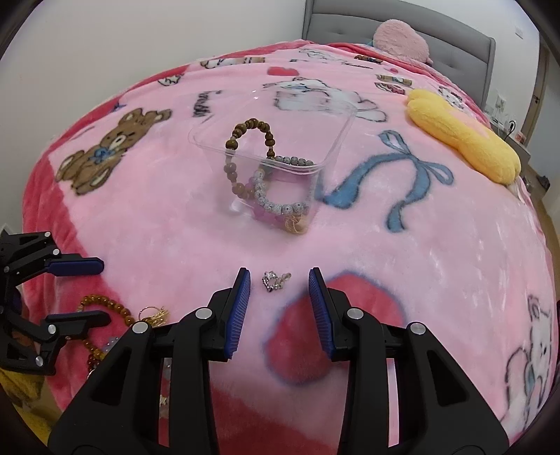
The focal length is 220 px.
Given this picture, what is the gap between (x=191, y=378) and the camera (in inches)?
1.81

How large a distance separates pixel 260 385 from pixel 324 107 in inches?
14.35

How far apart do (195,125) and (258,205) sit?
0.621 feet

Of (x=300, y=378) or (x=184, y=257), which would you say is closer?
(x=300, y=378)

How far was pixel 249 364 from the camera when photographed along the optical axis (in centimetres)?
9.7

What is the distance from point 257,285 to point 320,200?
93 millimetres

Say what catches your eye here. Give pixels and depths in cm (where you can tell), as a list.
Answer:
- clear plastic box [336, 147]
- yellow flower cushion [462, 140]
- small silver earring [275, 280]: 13.0 cm

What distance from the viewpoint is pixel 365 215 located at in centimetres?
17.0

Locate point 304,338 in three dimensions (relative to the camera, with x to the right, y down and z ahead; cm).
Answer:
(1.5, 6.5, 10.5)

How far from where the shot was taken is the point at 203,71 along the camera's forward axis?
48.7cm

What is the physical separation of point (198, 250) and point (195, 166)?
4.04 inches

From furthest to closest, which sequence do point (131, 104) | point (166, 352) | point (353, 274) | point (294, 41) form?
point (294, 41) → point (131, 104) → point (353, 274) → point (166, 352)

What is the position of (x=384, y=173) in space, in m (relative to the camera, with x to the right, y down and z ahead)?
(0.113, -0.050, 0.204)

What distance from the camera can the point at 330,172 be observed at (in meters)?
0.204

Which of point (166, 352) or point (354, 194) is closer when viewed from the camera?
point (166, 352)

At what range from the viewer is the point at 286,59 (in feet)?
2.000

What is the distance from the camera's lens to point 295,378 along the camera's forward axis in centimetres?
9.1

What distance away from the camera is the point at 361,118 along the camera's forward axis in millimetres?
293
